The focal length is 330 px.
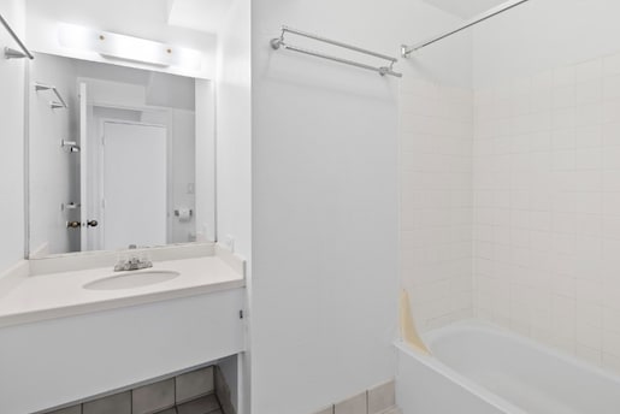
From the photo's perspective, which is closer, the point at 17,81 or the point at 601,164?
the point at 17,81

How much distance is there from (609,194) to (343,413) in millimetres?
1833

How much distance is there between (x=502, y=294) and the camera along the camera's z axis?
2264mm

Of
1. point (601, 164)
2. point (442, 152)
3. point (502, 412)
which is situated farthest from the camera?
point (442, 152)

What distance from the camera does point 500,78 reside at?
7.26 feet

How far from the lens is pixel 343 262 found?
5.64ft

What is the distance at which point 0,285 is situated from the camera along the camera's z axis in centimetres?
128

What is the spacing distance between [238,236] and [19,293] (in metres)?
0.85

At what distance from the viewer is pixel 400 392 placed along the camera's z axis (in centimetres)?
190

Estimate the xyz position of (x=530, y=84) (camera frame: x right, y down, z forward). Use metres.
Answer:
(1.44, -0.80, 2.04)

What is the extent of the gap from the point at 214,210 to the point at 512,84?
2.11 m

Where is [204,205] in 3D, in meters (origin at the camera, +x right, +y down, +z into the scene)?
(-0.61, -0.02, 1.95)

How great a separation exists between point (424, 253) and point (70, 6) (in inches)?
93.3

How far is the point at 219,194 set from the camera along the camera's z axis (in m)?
1.90

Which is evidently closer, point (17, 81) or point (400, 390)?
point (17, 81)

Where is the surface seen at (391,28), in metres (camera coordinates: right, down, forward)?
(0.52, -1.13, 2.00)

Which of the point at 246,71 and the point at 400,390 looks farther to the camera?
the point at 400,390

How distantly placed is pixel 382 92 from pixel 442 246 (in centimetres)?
114

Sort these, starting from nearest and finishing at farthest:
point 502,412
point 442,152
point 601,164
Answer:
point 502,412 < point 601,164 < point 442,152

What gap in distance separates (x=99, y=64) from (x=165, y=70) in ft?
1.00

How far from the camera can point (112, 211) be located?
1.79m

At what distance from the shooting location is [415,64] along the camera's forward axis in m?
2.09

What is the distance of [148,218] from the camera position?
1862 mm
